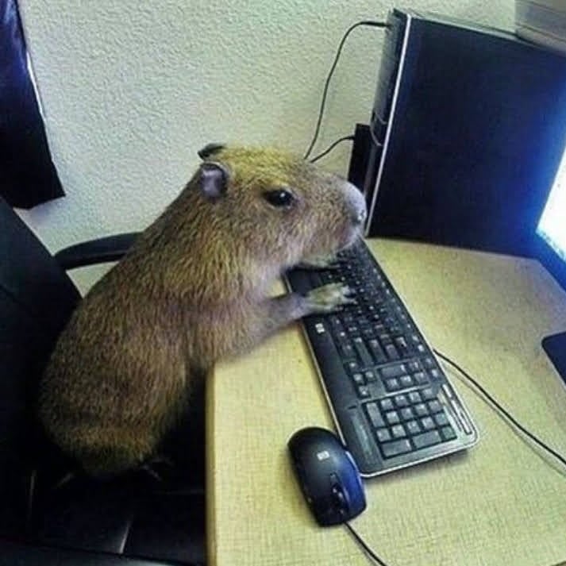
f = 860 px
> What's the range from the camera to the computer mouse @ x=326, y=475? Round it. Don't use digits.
ninety-six centimetres
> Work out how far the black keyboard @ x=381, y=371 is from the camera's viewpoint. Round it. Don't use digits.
one hundred nine centimetres
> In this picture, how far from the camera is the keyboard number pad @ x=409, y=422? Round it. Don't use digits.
one hundred three centimetres
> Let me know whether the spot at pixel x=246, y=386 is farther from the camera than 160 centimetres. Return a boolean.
false
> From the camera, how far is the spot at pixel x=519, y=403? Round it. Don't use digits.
one hundred ten centimetres
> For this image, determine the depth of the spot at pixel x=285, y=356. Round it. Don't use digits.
one hundred fourteen centimetres
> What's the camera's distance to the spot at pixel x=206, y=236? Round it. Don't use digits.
one hundred fourteen centimetres
